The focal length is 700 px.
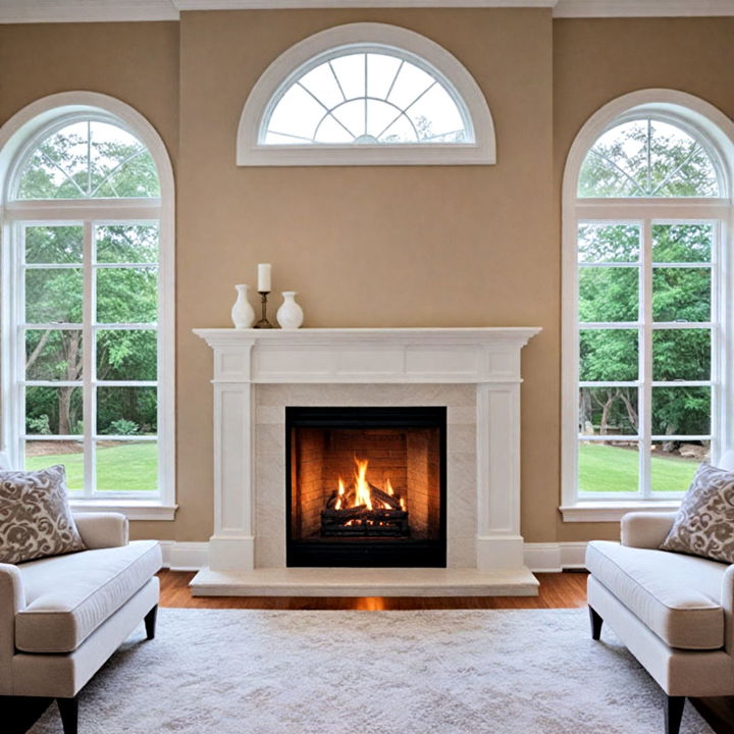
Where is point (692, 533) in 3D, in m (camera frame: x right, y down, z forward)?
(1.44, 0.74, 3.07)

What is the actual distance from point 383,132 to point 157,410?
2351 mm

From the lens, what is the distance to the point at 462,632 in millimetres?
3412

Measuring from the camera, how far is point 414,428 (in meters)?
4.37

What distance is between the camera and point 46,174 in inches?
187

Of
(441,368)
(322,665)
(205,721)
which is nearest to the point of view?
(205,721)

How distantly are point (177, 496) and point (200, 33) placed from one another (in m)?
2.93

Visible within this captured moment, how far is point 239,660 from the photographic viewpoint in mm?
3100

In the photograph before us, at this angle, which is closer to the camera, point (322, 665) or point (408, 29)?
point (322, 665)

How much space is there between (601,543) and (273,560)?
1977 millimetres

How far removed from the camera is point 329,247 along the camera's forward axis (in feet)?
14.4

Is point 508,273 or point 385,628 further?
point 508,273

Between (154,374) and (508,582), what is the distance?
8.66ft

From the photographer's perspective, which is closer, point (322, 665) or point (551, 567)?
point (322, 665)

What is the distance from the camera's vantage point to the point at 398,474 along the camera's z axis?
4453 mm

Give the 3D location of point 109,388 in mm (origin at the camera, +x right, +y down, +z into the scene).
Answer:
(-1749, 149, 4727)

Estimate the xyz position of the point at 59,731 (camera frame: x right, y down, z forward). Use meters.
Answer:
(-1.10, 1.31, 2.49)

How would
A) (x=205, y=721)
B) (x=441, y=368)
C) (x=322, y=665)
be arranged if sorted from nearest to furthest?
1. (x=205, y=721)
2. (x=322, y=665)
3. (x=441, y=368)

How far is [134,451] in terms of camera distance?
471cm

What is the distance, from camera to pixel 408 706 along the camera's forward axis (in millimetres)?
2670

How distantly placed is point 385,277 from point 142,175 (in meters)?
1.81

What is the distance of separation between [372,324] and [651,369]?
1910mm

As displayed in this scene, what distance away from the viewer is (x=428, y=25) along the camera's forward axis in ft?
14.3
